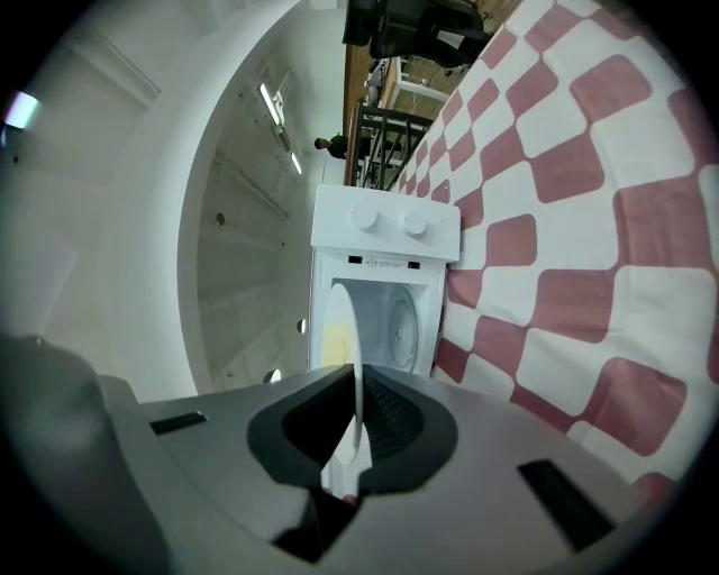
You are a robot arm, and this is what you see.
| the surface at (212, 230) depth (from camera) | 2.32 meters. |
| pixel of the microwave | (387, 235) |
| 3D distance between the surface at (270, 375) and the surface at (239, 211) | 3.34 meters. |
